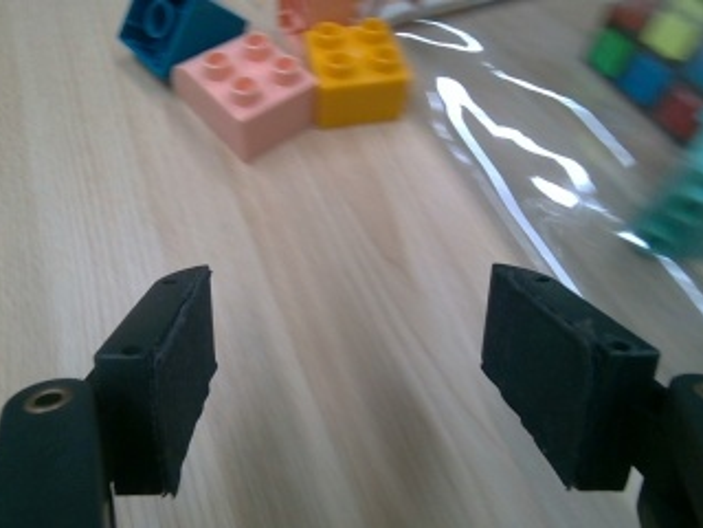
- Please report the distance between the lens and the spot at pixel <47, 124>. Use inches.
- Around 6.5 inches
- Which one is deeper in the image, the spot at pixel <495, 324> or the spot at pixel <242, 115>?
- The spot at pixel <242, 115>
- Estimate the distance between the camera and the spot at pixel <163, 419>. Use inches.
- Around 2.6 inches
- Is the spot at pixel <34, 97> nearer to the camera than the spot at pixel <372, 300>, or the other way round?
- The spot at pixel <372, 300>
